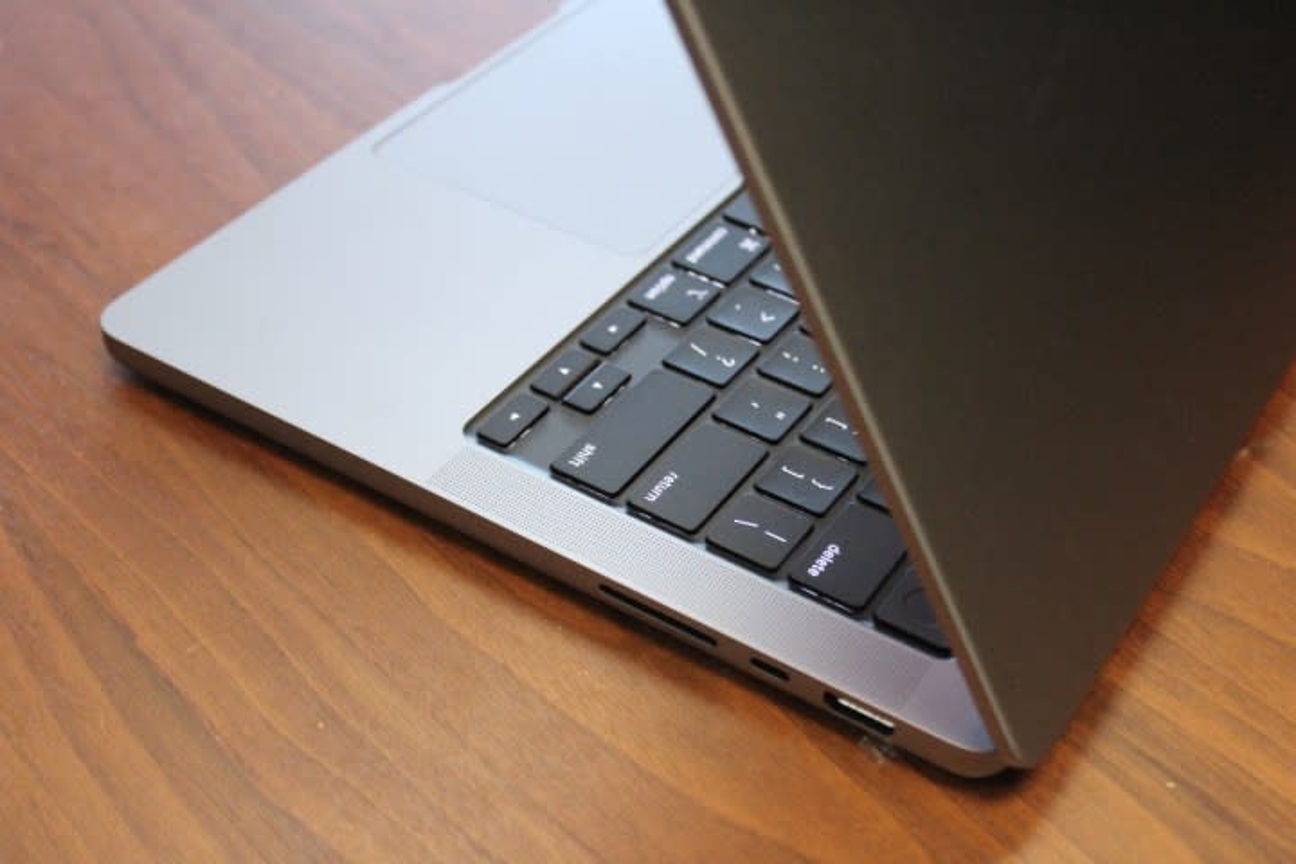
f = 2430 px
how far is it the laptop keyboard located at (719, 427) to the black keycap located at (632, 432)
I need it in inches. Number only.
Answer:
0.7
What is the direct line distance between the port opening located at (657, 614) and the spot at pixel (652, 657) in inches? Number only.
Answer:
0.4
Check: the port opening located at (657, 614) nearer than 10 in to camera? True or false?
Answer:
False.
